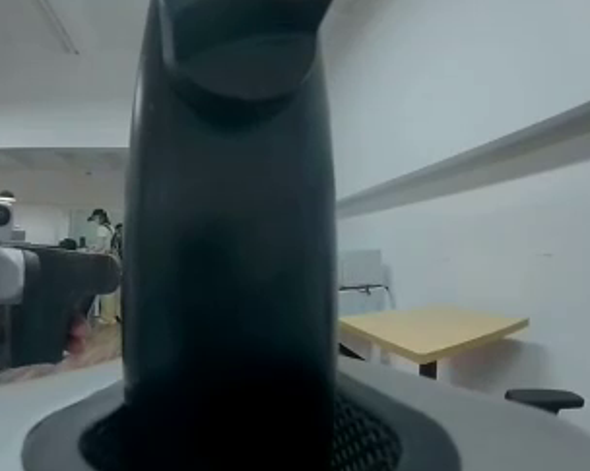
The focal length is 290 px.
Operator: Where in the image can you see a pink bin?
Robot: Not in this picture.
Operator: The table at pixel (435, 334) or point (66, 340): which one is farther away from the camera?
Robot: The table at pixel (435, 334).
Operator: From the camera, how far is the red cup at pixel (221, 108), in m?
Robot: Red cup not found.
